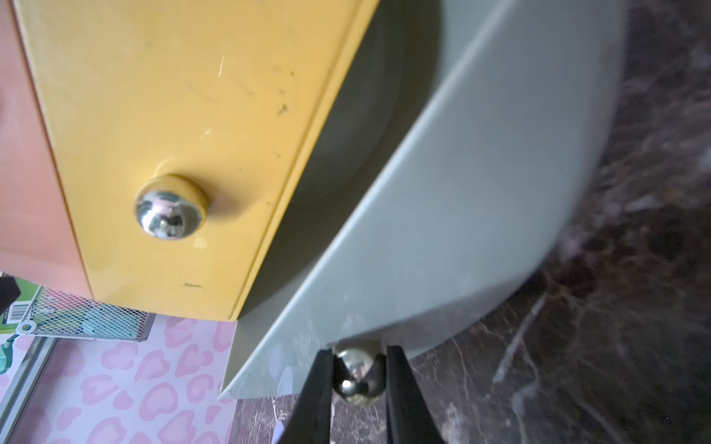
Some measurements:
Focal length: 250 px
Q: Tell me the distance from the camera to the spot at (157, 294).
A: That's 13.5 cm.
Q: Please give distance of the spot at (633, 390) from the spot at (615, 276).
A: The distance is about 3.1 cm.
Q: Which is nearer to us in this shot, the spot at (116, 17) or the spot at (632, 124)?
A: It's the spot at (116, 17).
